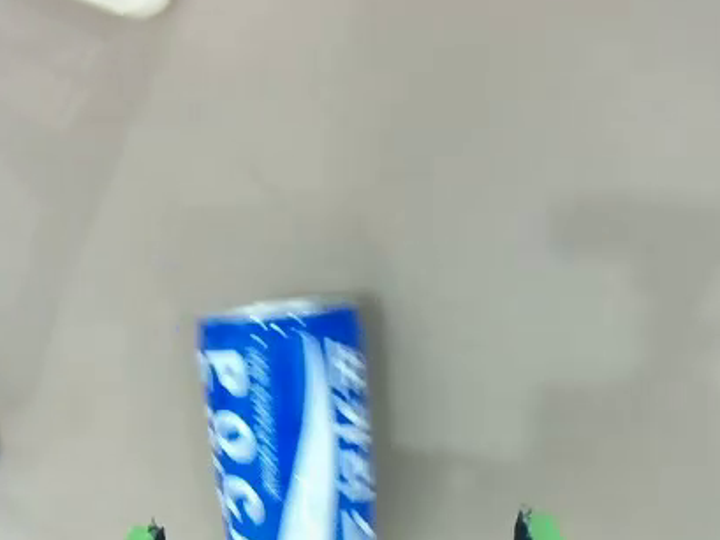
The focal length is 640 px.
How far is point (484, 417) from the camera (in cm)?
21.9
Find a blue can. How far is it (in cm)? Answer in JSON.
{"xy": [282, 368], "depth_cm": 18.9}
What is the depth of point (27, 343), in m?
0.297
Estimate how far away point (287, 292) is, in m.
0.240
